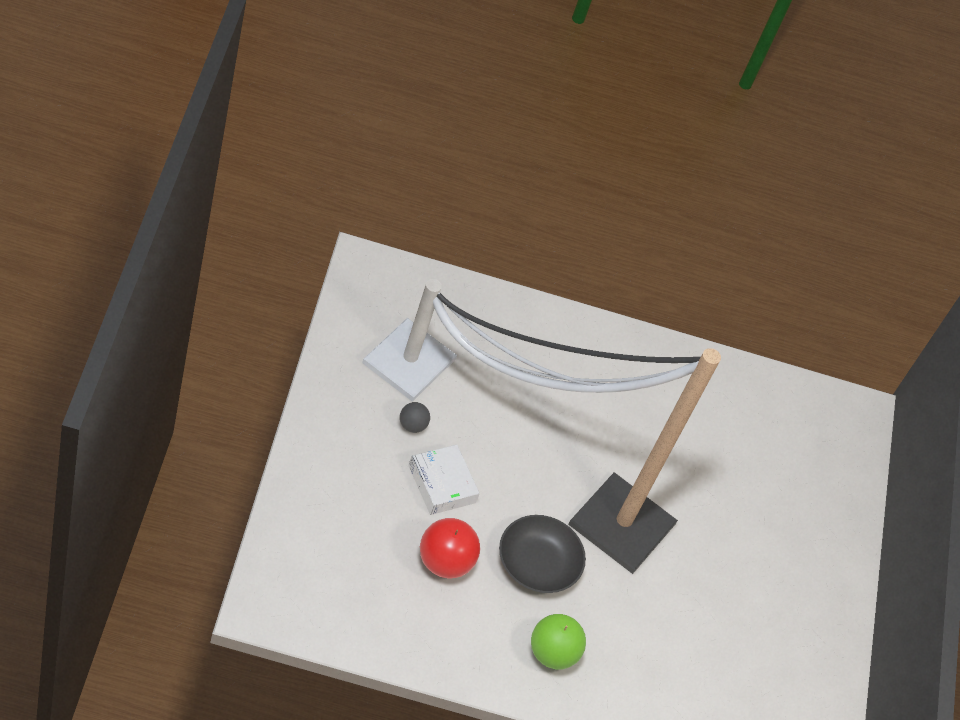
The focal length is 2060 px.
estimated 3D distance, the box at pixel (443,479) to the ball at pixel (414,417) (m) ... 0.1
